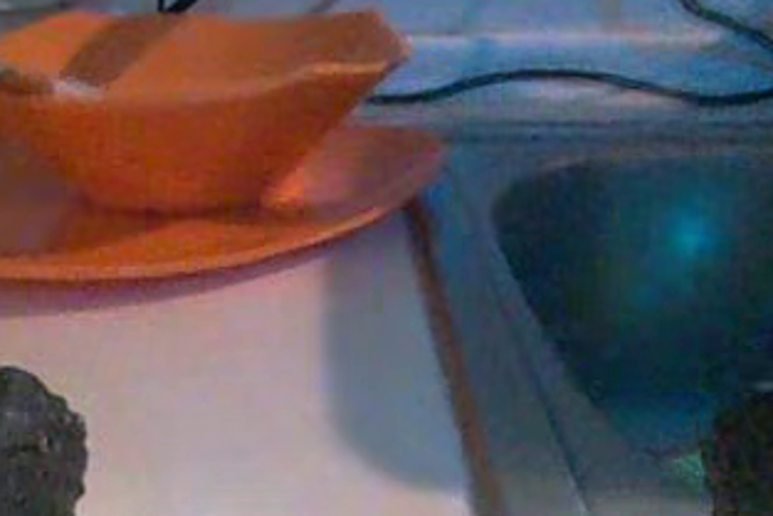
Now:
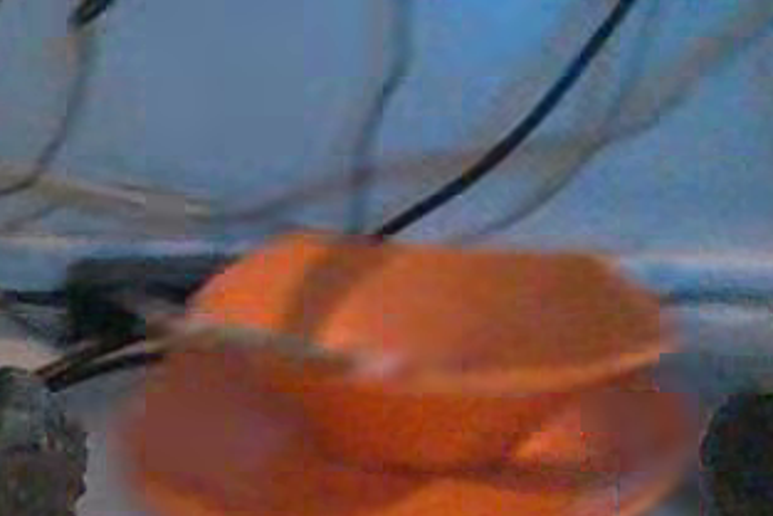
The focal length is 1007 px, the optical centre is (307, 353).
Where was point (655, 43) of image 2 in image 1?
out of view
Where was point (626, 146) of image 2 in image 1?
out of view
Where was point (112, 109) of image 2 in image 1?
out of view
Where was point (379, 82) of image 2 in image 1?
out of view
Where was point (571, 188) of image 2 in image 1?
out of view
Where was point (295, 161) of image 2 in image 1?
out of view
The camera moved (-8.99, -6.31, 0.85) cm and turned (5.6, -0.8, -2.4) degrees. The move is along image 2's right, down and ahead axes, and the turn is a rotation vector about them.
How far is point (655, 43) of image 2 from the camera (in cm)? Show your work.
In image 1: out of view, so can't triangulate
Estimated depth ≈ 50.8 cm
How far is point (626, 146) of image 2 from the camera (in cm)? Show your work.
In image 1: out of view, so can't triangulate
Estimated depth ≈ 53.3 cm
